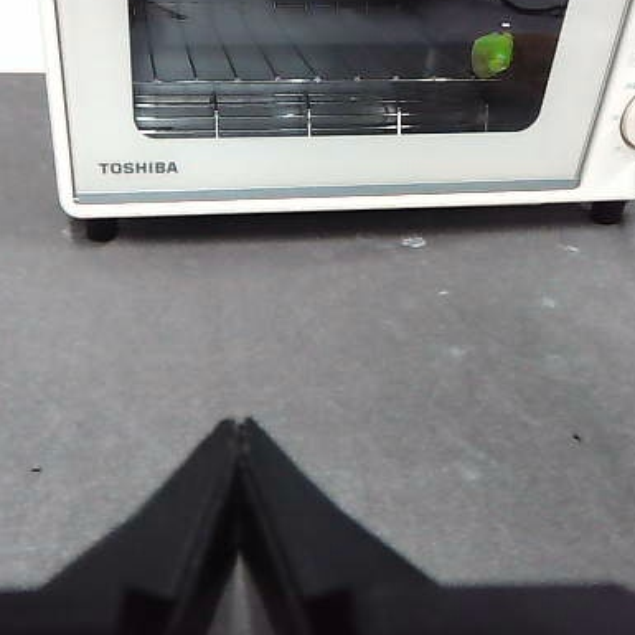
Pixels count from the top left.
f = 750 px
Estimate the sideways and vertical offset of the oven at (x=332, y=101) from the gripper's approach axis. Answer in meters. right 0.050 meters / up 0.027 meters
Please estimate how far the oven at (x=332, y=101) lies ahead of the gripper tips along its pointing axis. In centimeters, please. ~30.6 centimeters
